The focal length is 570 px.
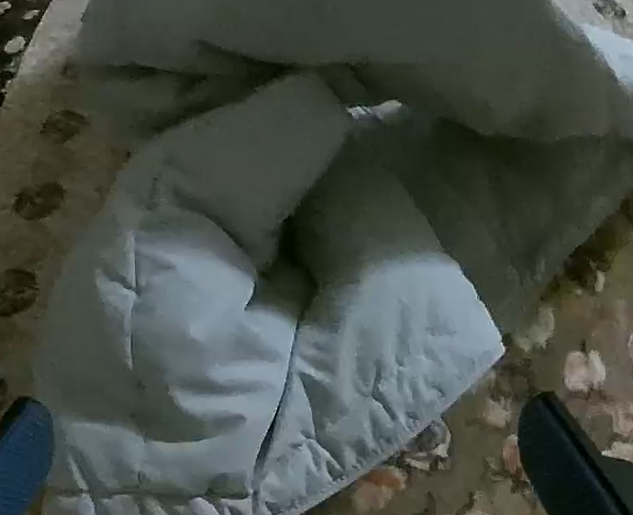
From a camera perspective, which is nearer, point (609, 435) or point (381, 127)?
point (609, 435)

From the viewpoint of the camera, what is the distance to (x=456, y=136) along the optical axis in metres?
0.386

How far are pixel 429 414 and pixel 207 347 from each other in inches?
3.65

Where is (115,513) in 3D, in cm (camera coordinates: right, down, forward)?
(-7.4, 9.6, 18.8)

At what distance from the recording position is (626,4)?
60.4 cm

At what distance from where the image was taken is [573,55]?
0.224 meters

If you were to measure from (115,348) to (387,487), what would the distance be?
14.9cm

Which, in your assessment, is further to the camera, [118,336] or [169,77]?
[169,77]

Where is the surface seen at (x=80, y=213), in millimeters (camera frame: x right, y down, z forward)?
(-198, -37, 449)

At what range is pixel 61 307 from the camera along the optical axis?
21.8cm

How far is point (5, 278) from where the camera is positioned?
40.9cm

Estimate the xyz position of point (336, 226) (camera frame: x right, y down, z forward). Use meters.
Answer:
(0.010, -0.015, 0.274)

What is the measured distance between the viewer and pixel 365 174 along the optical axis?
0.961 feet

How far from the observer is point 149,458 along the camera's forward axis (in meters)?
0.194

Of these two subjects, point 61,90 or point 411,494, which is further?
point 61,90

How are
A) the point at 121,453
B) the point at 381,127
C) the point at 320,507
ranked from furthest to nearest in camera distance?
the point at 381,127
the point at 320,507
the point at 121,453

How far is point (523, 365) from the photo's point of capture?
309 mm

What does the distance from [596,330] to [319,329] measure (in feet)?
0.634

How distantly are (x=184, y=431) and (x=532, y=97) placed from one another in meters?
0.216

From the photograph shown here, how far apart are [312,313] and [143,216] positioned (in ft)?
0.273

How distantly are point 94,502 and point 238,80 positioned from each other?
0.664 ft

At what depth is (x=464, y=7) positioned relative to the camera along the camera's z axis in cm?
21.3

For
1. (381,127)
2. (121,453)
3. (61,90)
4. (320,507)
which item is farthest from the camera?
(61,90)
